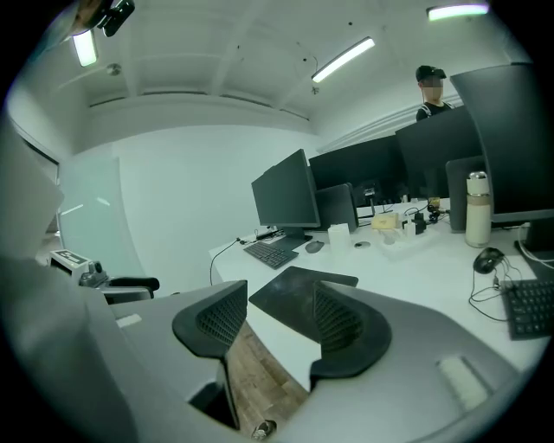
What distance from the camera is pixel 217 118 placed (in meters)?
1.881

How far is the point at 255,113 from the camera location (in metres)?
2.368

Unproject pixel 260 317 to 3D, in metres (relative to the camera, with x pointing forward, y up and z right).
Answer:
(0.267, -0.238, -0.042)

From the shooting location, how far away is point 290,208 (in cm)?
61.9

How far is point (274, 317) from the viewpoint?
25.7 centimetres

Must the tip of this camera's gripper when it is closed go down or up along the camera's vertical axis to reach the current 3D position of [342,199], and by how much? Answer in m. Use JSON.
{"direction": "up", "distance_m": 0.145}

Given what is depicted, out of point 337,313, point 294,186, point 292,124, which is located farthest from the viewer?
point 292,124

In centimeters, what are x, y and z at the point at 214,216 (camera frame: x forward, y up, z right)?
(172.0, 2.8, -90.1)

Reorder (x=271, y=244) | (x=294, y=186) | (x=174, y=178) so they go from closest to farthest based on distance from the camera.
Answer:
(x=294, y=186) → (x=271, y=244) → (x=174, y=178)

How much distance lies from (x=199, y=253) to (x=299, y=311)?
1723mm

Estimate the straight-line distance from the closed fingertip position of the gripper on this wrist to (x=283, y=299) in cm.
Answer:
26.1

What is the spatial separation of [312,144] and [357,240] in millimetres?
3422

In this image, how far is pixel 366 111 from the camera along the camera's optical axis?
2.054 metres

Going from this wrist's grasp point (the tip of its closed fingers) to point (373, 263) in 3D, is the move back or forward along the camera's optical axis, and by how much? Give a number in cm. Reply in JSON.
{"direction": "forward", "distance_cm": 23.1}

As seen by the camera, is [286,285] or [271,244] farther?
[271,244]

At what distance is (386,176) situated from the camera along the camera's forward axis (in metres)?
0.603

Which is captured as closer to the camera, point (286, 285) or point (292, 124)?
point (286, 285)

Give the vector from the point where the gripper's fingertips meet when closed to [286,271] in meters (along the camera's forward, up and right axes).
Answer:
(0.344, -0.137, 0.038)

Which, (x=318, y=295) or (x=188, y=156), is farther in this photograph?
(x=188, y=156)

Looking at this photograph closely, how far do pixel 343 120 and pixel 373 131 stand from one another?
856mm

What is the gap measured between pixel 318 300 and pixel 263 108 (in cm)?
355.4

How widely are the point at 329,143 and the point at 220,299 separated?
377.1cm

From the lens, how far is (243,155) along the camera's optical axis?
2.069m

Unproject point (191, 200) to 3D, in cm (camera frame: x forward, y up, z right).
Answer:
(157.2, 25.1, -117.7)

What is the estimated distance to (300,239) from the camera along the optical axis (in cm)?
73.2

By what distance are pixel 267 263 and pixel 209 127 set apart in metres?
2.402

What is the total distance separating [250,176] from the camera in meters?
2.093
